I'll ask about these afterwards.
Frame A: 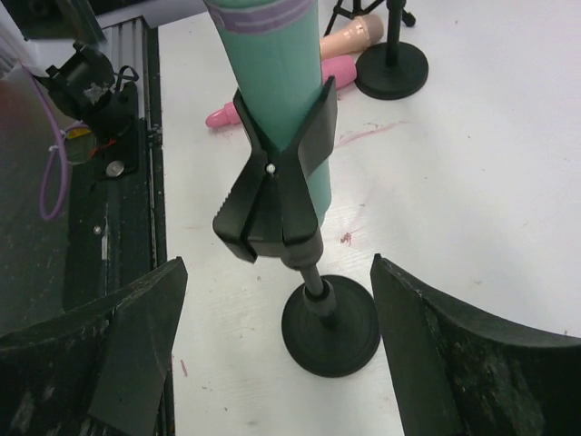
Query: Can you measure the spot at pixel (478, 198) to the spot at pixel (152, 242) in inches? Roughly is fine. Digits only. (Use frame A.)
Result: 17
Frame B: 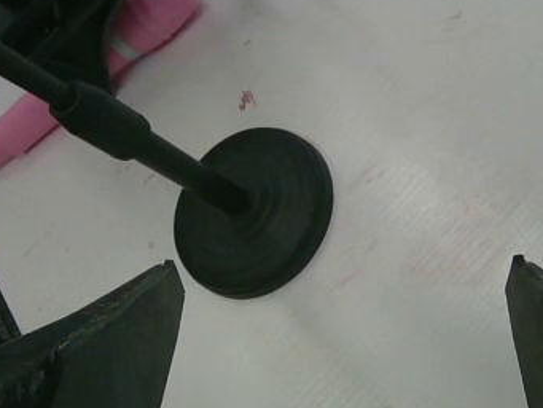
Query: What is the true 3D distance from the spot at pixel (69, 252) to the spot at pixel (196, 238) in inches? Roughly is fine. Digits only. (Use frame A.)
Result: 7
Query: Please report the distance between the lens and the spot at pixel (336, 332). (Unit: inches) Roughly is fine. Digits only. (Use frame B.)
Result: 13
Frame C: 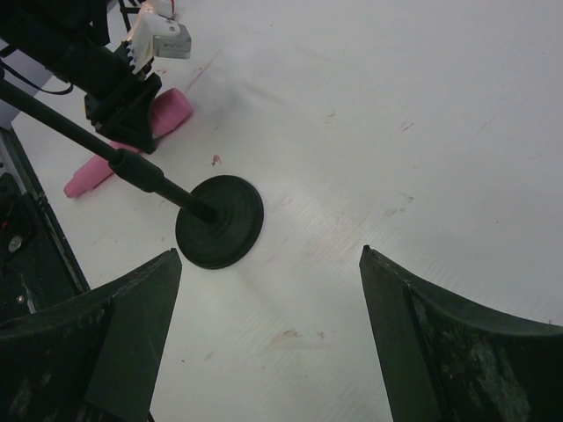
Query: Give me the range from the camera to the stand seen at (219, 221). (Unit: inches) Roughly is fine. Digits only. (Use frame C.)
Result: 15
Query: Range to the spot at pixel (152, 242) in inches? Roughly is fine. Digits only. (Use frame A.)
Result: 19
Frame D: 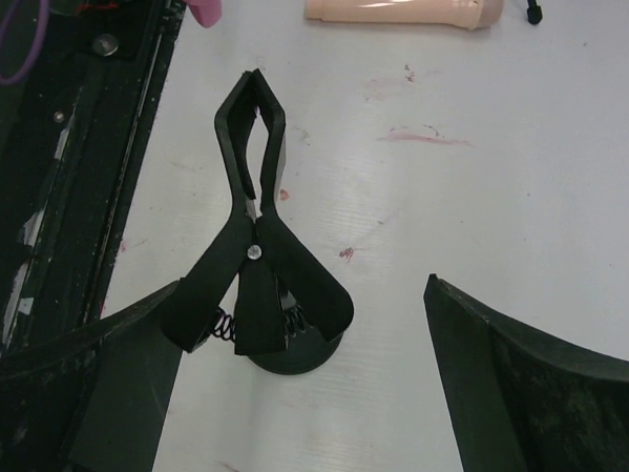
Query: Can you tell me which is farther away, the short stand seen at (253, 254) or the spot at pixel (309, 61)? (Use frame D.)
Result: spot at pixel (309, 61)
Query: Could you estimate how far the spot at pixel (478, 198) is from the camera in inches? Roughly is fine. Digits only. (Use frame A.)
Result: 17
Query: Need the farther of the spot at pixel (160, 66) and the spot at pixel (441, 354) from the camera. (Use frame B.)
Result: spot at pixel (160, 66)
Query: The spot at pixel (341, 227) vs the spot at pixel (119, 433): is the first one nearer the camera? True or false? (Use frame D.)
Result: false
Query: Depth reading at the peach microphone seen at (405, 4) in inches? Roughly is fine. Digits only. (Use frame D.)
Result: 19
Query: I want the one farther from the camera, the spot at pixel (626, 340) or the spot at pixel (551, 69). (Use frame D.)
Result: spot at pixel (551, 69)
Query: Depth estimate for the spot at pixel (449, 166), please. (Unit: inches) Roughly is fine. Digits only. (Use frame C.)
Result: 12
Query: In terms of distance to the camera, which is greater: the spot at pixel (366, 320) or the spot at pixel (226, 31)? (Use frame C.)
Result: spot at pixel (226, 31)
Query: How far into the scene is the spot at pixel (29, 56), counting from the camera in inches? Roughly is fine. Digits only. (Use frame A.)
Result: 17
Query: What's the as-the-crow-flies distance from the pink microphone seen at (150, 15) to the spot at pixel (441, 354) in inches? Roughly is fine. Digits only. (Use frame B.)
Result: 13
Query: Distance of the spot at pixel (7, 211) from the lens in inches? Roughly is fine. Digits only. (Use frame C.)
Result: 22
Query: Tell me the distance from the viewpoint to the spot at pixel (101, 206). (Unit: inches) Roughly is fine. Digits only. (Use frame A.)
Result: 21
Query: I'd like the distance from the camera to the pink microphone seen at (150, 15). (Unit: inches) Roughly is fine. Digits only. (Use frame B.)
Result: 19
